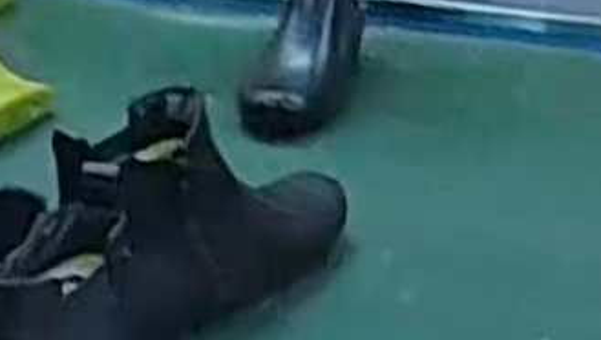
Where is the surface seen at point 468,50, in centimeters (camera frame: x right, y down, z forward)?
(16.0, -11.4, 135.8)

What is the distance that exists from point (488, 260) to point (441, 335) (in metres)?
0.09

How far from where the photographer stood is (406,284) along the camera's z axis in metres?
0.92

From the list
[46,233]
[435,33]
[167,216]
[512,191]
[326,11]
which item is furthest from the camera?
[435,33]

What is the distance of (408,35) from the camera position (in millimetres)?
1402

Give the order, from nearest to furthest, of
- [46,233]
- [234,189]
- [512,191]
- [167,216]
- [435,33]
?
[46,233], [167,216], [234,189], [512,191], [435,33]

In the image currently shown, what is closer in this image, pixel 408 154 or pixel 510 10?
pixel 408 154

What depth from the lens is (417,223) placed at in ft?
3.23

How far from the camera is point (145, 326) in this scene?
31.10 inches

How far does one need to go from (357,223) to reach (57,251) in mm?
372

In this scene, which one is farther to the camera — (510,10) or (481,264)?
(510,10)

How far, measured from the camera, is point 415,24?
1.42 m

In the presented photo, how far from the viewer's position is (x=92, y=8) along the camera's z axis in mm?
1538

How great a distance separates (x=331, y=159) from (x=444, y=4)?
1.406 feet

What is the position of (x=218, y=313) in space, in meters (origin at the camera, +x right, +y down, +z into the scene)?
(-0.049, 0.086, 0.855)

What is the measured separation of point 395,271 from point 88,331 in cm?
35.4

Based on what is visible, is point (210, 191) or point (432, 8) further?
point (432, 8)

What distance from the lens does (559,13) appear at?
53.10 inches

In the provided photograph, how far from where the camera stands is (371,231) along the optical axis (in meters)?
0.98

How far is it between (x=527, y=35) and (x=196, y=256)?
2.059 ft

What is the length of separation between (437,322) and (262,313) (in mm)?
113

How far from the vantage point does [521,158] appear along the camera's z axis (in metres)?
1.07

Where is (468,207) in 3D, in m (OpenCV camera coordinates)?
(0.118, 0.026, 1.002)
